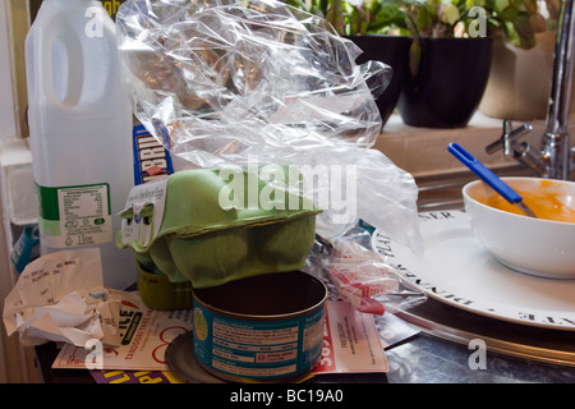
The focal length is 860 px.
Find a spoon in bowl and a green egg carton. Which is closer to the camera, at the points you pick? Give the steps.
Spoon in bowl: pixel (490, 178), depth ≈ 78.3 cm
Green egg carton: pixel (222, 229), depth ≈ 56.5 cm
Comparison: 56.5 < 78.3
Closer to the camera: green egg carton
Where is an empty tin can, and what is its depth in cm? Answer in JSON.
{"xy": [261, 327], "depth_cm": 56.1}
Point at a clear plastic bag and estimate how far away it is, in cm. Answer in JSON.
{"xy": [362, 275], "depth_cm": 65.4}
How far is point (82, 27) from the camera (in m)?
0.651
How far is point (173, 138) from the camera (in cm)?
63.7
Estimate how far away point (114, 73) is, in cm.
66.4
